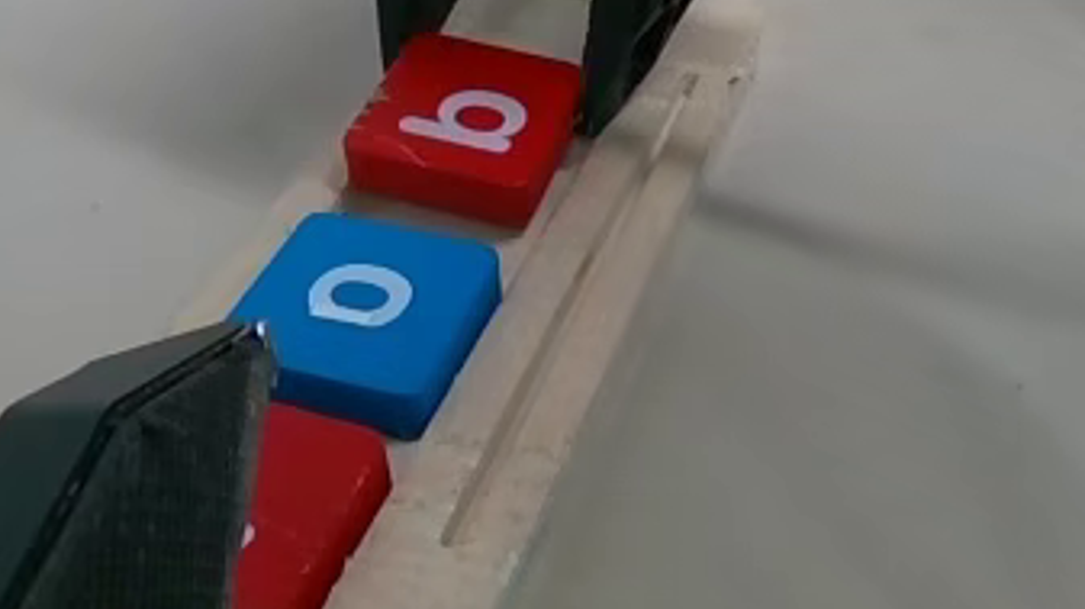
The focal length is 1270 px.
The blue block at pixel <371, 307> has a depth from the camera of 17 cm.
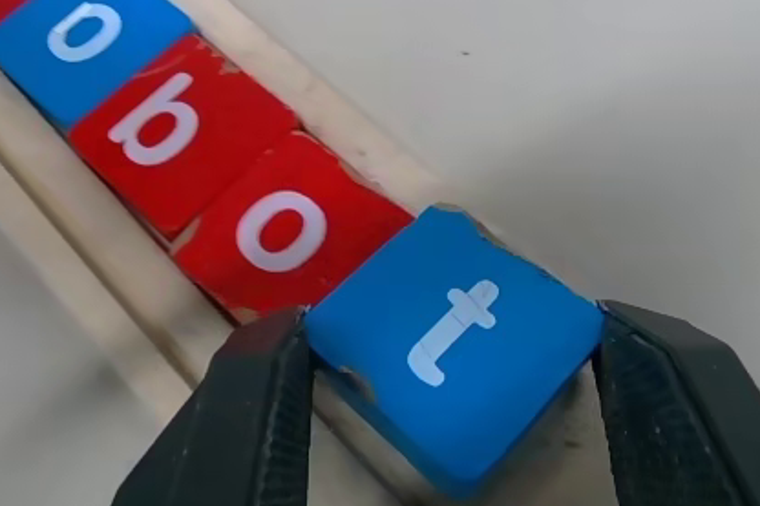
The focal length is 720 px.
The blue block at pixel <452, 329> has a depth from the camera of 10 cm.
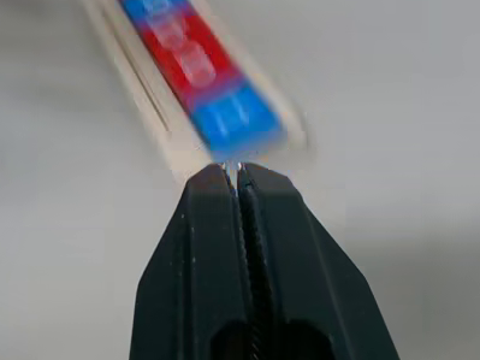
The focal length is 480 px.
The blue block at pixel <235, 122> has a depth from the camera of 21 cm.
